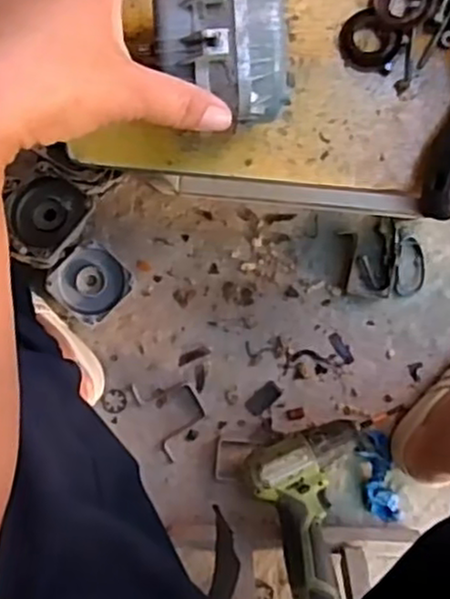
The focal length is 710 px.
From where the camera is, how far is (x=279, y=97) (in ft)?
1.119

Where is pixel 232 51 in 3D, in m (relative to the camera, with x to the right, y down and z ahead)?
(0.003, -0.114, 0.319)

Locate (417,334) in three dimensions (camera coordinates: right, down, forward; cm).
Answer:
(22.6, 4.0, 85.5)

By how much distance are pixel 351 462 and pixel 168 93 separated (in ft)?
2.133

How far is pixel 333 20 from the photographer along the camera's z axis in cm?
40.1

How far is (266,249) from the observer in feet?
2.763

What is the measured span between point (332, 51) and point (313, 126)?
44mm

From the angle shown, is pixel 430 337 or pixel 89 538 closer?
pixel 89 538

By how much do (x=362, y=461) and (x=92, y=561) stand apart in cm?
49.2

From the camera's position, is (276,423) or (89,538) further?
(276,423)

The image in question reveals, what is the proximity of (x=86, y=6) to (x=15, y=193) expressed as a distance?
517mm

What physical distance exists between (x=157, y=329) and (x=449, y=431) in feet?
1.132

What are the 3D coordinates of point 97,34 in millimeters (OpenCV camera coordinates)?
(-50, -103, 266)

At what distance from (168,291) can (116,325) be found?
0.075 meters

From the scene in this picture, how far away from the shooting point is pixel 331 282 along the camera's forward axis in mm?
847

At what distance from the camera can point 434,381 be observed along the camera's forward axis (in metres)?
0.849

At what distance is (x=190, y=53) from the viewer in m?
0.320

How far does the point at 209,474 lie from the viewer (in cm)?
85.8

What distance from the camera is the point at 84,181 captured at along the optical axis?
2.431ft

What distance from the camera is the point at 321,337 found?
851 mm
